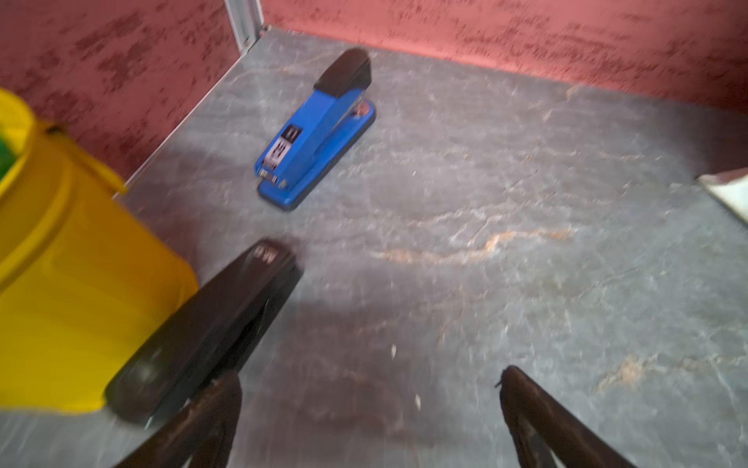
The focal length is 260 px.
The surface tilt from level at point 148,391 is 10°.
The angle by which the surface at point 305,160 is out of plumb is 1°.
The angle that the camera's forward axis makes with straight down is 33°.
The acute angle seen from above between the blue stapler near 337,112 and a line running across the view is 60°.
